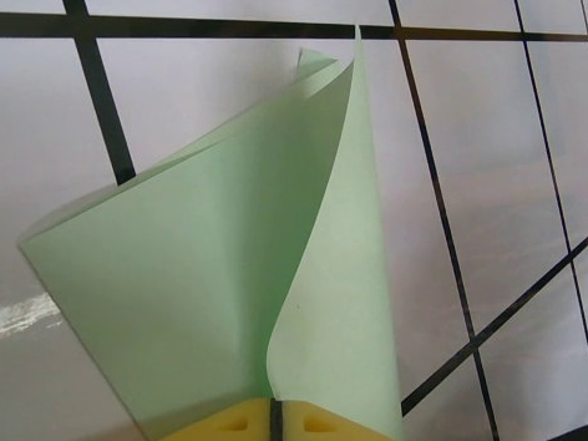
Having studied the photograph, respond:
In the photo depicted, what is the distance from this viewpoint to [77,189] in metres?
0.079

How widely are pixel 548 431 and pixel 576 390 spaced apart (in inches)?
1.35

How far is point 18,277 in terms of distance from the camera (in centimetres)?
7.1

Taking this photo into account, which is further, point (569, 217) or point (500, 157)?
point (569, 217)

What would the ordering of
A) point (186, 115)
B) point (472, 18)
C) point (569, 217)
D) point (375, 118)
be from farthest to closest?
point (569, 217) → point (472, 18) → point (375, 118) → point (186, 115)

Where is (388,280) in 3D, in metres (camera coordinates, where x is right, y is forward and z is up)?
(0.025, 0.132, -0.016)

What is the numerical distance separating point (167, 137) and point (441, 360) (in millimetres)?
103

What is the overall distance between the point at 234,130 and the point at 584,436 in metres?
0.116

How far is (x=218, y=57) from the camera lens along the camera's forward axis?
4.05 inches

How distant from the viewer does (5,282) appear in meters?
0.069

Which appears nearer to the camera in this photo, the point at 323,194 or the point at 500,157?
the point at 323,194

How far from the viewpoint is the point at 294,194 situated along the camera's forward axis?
4.19 inches

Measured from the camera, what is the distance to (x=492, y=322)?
170 mm

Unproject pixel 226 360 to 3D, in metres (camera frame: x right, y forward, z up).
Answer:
(-0.013, 0.090, -0.026)

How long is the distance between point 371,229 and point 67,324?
71 mm

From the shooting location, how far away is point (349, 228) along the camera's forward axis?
11.3 cm

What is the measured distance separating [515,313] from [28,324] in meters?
0.166

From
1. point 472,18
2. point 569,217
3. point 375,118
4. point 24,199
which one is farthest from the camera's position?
point 569,217

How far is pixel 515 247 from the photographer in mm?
190

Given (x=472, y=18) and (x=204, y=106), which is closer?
(x=204, y=106)

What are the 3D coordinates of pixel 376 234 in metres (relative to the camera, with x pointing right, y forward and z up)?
(0.020, 0.121, -0.004)

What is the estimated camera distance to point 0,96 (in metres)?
0.073

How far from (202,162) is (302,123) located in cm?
2.9
